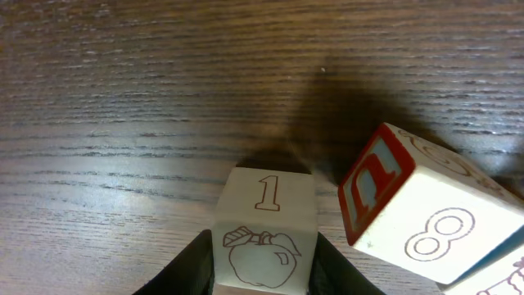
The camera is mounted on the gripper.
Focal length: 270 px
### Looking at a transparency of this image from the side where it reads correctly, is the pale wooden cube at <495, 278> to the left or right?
right

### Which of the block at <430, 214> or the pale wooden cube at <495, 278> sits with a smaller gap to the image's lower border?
the pale wooden cube

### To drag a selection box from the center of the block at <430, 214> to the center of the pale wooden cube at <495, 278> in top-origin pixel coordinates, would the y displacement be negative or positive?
positive

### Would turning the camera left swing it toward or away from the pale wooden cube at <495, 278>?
away from

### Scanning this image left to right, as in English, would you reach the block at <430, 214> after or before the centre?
after

